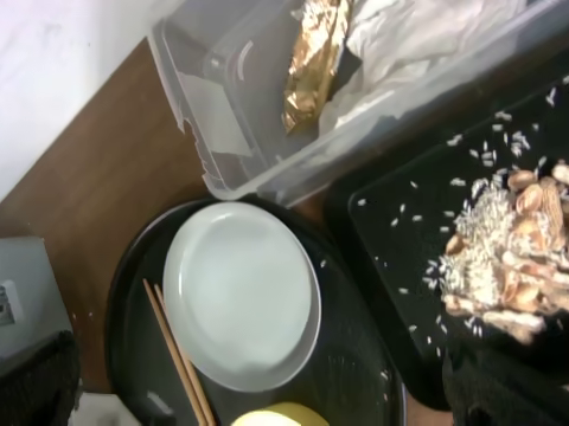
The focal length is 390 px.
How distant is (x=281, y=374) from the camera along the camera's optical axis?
36.9 cm

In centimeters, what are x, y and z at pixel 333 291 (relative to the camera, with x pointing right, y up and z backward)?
(4.4, -7.1, -35.2)

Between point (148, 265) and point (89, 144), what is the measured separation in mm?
200

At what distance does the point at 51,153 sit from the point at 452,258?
0.56 metres

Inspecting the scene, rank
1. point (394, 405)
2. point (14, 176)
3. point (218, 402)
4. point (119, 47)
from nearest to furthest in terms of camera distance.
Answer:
point (394, 405) < point (218, 402) < point (119, 47) < point (14, 176)

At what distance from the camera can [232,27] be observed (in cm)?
37.5

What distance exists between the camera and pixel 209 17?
346mm

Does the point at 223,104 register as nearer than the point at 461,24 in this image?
No

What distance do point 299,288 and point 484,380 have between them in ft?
0.95

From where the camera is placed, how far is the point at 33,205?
582mm

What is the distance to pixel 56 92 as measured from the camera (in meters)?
0.47

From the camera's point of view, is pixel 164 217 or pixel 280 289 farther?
pixel 164 217

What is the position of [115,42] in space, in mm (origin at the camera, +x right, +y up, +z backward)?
(-205, 207, -450)

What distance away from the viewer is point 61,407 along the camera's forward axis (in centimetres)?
8.4

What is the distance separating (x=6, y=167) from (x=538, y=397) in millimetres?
685

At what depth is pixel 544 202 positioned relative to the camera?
0.28 m

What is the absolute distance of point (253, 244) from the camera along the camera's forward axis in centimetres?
38.8

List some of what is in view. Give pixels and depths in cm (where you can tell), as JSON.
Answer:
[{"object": "grey-white plate", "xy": [240, 290], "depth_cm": 39.7}, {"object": "gold wrapper", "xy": [312, 53], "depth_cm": 32.1}, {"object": "shallow tray", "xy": [406, 213], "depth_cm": 32.4}, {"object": "clear tub", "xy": [227, 130]}]
